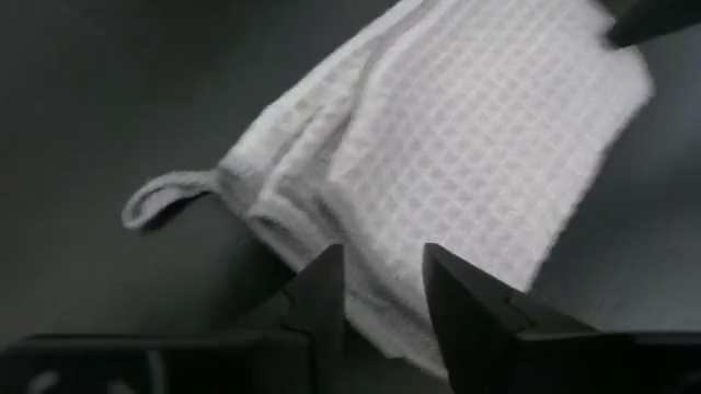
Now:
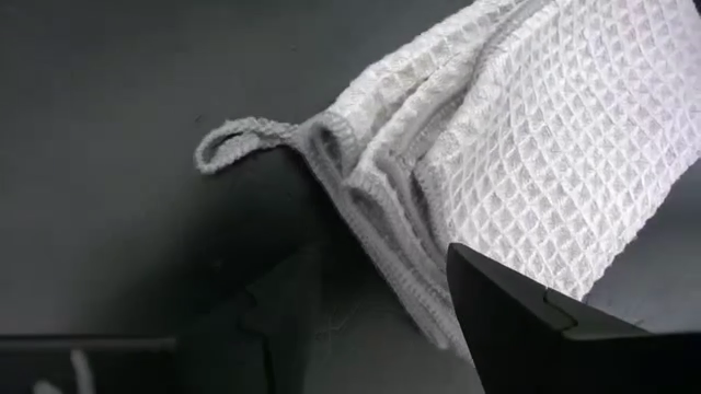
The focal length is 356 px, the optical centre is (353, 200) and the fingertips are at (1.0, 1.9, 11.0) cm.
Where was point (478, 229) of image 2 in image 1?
[400, 234]
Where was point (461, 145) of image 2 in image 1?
[355, 157]
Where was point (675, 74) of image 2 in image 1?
[574, 52]
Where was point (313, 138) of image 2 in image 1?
[222, 179]
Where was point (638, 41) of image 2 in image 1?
[528, 30]
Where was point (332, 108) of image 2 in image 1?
[232, 149]
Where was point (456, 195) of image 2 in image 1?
[366, 205]
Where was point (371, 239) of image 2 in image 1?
[291, 258]
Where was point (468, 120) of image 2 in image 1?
[356, 134]
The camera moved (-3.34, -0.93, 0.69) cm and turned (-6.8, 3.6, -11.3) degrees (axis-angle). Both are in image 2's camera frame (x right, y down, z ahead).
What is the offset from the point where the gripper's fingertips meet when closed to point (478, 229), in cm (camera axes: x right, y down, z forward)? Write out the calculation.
Same point in image 1: (400, 234)
Lens distortion: small
With the camera's turn undone = (400, 234) rotated by (6.8, -3.6, 11.3) degrees = (374, 198)
Disparity in x = 374 - 478 = -104 px
Pixels from centre = 374 - 353 = 21 px
Depth = (focal length * move right - pixels from centre * move ahead) / disparity = (356 * (-3.34) - 21 * 0.69) / (-104) = (-1189.04 - 14.49) / (-104) = -1203.53 / (-104) = 11.6 cm
Right of the camera = (x - centre x) * depth / focal length = (478 - 353) * 11.6 / 356 = 4.1 cm
Down from the camera = (y - centre y) * depth / focal length = (229 - 200) * 11.6 / 356 = 0.9 cm
From the fingertips = (right, down, depth) - fingertips = (4.1, 0.9, 11.6) - (1.0, 1.9, 11.0) = (3.1, -1.0, 0.6) cm
Between the fingers? maybe
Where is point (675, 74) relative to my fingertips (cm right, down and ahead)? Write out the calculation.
Same point in image 1: (574, 52)
Lens distortion: small
With the camera's turn undone = (574, 52) rotated by (6.8, -3.6, 11.3) degrees = (583, 53)
Disparity in x = 583 - 675 = -92 px
Pixels from centre = 583 - 353 = 230 px
Depth = (focal length * move right - pixels from centre * move ahead) / disparity = (356 * (-3.34) - 230 * 0.69) / (-92) = (-1189.04 - 158.7) / (-92) = -1347.74 / (-92) = 14.6 cm
Right of the camera ~ 13.4 cm
Down from the camera ~ -5.3 cm
From the fingertips = (right, down, depth) - fingertips = (13.4, -5.3, 14.6) - (1.0, 1.9, 11.0) = (12.4, -7.2, 3.6) cm
Between the fingers? no
